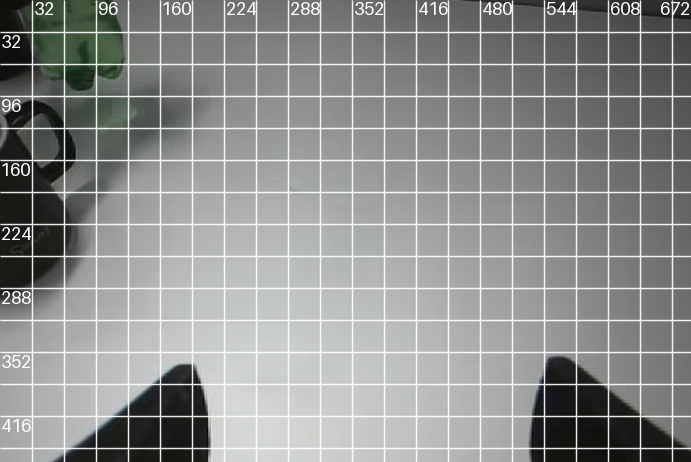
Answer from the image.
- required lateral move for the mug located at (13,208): left
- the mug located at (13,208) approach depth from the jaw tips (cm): 25.8
